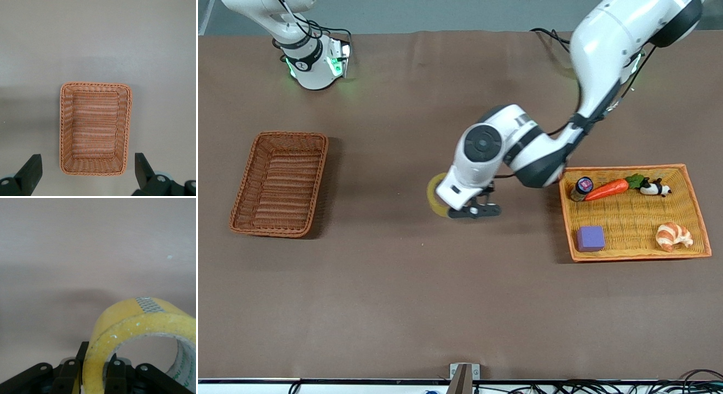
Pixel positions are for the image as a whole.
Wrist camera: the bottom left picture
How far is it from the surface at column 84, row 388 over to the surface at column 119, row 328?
The vector from the surface at column 84, row 388 to the surface at column 119, row 328 has a length of 58 millimetres.
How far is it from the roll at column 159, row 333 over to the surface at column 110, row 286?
The vector from the roll at column 159, row 333 to the surface at column 110, row 286 has a length of 177 millimetres.
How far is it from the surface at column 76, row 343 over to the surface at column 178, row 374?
The vector from the surface at column 76, row 343 to the surface at column 178, row 374 has a length of 191 millimetres.
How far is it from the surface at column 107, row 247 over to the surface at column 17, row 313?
The vector from the surface at column 107, row 247 to the surface at column 17, row 313 has a length of 192 millimetres.
